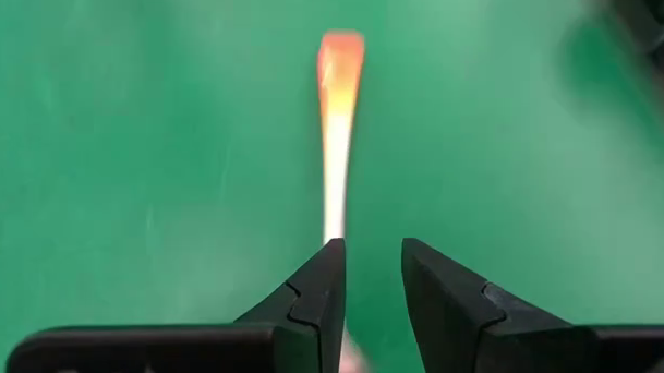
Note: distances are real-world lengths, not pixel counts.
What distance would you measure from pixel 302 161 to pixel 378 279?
0.196 ft

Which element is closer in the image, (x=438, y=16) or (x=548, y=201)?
(x=548, y=201)

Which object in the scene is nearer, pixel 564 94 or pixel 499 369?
pixel 499 369

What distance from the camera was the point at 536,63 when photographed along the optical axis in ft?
0.585

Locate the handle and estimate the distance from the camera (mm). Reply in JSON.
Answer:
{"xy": [338, 113], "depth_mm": 157}

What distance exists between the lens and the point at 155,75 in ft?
0.569

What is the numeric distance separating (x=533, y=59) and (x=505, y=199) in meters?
0.082

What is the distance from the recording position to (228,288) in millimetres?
135

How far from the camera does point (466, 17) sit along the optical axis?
19.0 cm

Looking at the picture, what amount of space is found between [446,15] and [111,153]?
180 millimetres

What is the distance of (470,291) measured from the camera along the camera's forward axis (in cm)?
7.0

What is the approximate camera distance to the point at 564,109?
16.8 centimetres

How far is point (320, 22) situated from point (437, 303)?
161 mm

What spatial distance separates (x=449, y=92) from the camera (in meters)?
0.171

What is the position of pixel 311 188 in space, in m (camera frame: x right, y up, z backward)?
(-0.009, -0.001, -0.151)

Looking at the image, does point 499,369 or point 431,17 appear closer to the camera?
point 499,369

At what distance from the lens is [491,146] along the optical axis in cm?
15.9

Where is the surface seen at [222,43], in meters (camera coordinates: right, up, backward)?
(-0.055, 0.073, -0.182)
